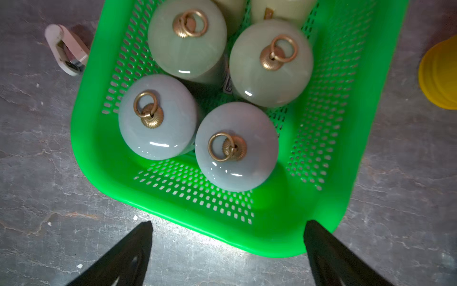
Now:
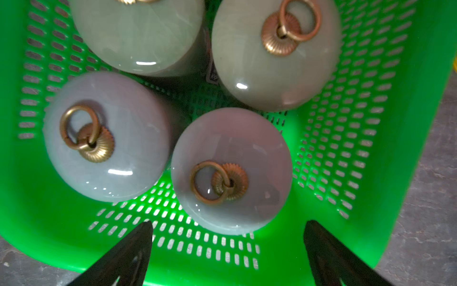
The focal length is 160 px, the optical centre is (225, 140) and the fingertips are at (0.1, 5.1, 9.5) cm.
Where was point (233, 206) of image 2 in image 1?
[235, 165]
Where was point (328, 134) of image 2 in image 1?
[310, 138]
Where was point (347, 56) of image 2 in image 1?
[326, 83]
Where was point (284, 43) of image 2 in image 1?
[274, 63]
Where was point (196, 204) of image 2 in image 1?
[209, 163]
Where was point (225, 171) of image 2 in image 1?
[232, 139]
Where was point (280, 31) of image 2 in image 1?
[271, 55]
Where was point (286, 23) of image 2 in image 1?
[275, 51]
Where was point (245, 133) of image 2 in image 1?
[247, 118]
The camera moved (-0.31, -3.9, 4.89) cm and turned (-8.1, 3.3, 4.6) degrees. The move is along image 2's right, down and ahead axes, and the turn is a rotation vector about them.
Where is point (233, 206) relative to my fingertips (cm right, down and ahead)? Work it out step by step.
Match in image 1: (235, 165)
Lens distortion: small
With the camera's turn undone = (235, 165) rotated by (8.1, -3.3, -4.6) degrees = (227, 142)
Shift in y = 142 - 206 = -64 px
Pixels from centre = 142 - 140 = 2 px
Depth = (focal length × move down - pixels from centre × move ahead) / shift = (160 × (-3.9) - 2 × 4.89) / (-64) = (-624 - 9.78) / (-64) = -633.78 / (-64) = 9.9 cm
Right of the camera ≈ 0.5 cm
Down from the camera ≈ 3.8 cm
From the fingertips = (right, down, depth) - fingertips = (0.5, 3.8, 9.9) - (0.1, 5.1, 9.5) = (0.4, -1.3, 0.4) cm
Between the fingers? maybe
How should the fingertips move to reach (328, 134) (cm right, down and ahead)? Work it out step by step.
Match in image 1: (310, 138)
Lens distortion: small
With the camera's turn undone = (310, 138) rotated by (8.1, -3.3, -4.6) degrees = (298, 109)
Shift in x = 298 - 328 = -30 px
Pixels from centre = 298 - 225 = 73 px
Depth = (focal length × move right - pixels from centre × move ahead) / shift = (160 × (-0.31) - 73 × 4.89) / (-30) = (-49.6 - 356.97) / (-30) = -406.57 / (-30) = 13.6 cm
Right of the camera = (x - centre x) × depth / focal length = (328 - 225) × 13.6 / 160 = 8.8 cm
Down from the camera = (y - centre y) × depth / focal length = (134 - 140) × 13.6 / 160 = -0.5 cm
From the fingertips = (right, down, depth) - fingertips = (8.8, -0.5, 13.6) - (0.1, 5.1, 9.5) = (8.7, -5.6, 4.1) cm
Between the fingers? no
